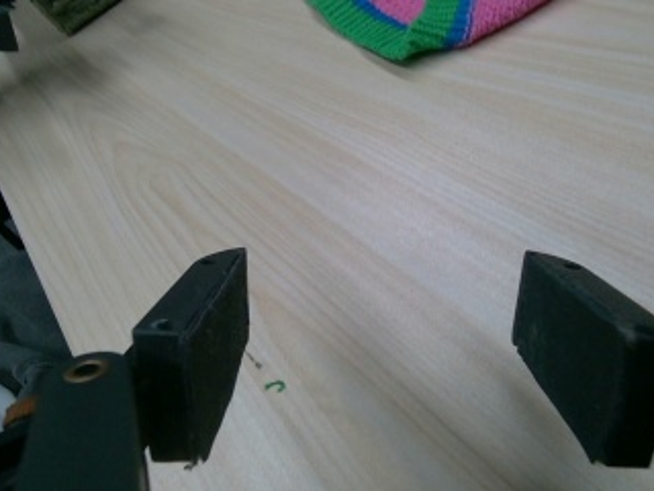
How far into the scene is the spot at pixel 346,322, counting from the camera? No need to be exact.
14 cm
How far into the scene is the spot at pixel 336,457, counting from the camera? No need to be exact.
12 cm
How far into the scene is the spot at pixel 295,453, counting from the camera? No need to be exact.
12 cm
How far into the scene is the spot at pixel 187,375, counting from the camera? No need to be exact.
7 cm
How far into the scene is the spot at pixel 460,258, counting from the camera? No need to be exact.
14 cm
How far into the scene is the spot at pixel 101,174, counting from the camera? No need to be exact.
25 cm
